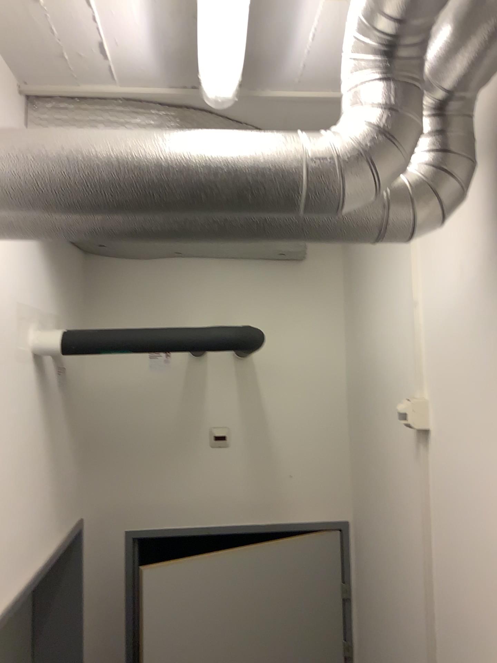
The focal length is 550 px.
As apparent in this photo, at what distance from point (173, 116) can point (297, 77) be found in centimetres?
40

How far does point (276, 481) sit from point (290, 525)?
0.66 ft

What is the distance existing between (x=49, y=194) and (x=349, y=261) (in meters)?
1.68

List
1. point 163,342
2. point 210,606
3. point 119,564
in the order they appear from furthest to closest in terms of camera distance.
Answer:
point 119,564, point 210,606, point 163,342

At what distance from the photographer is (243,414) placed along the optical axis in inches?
98.7

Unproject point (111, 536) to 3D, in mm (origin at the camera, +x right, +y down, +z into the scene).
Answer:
(-591, 920, 2395)

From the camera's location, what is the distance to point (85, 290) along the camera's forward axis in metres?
2.44

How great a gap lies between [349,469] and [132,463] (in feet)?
3.18

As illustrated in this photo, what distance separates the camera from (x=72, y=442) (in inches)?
93.4

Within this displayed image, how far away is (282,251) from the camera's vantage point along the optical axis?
257 centimetres

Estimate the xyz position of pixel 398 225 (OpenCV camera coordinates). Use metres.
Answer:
(0.31, -0.20, 1.13)

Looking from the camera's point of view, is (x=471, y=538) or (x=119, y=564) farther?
(x=119, y=564)

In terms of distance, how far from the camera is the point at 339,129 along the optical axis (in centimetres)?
96

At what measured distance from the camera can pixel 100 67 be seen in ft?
5.12

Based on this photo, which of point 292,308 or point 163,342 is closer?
point 163,342

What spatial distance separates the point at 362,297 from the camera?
2248mm

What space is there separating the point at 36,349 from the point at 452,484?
1285 millimetres

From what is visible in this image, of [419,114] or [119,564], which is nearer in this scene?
[419,114]

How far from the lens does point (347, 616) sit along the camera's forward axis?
2455 millimetres

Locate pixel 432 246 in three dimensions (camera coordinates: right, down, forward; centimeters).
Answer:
(52, -22, 154)

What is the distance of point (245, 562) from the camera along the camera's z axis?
2258mm

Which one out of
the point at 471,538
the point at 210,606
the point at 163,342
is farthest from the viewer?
the point at 210,606

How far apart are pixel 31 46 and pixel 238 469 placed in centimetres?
180
